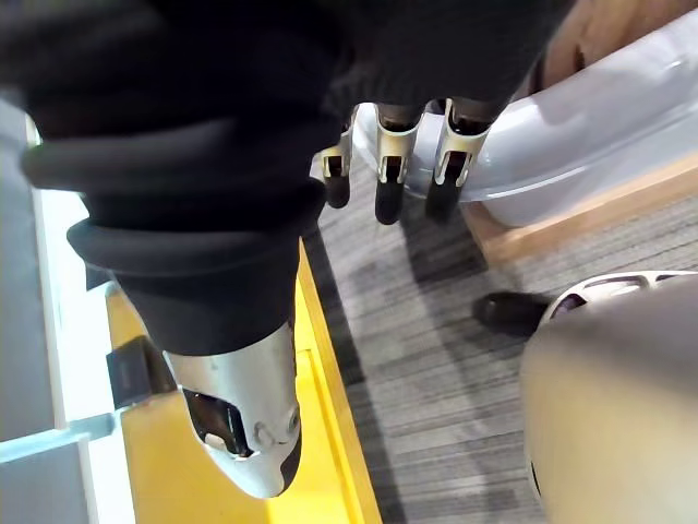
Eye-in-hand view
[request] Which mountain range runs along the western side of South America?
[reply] The Andes
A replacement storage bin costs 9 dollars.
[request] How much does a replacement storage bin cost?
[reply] 9 dollars
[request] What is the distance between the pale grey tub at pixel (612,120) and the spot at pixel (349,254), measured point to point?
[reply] Taking depth into account, the pale grey tub at pixel (612,120) and the spot at pixel (349,254) are 22.3 inches apart.
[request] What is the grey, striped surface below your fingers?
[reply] A carpeted floor
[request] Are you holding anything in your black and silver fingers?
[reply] No, my fingers don't appear to be holding anything.
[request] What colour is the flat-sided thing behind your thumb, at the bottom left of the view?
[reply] It is bright yellow.
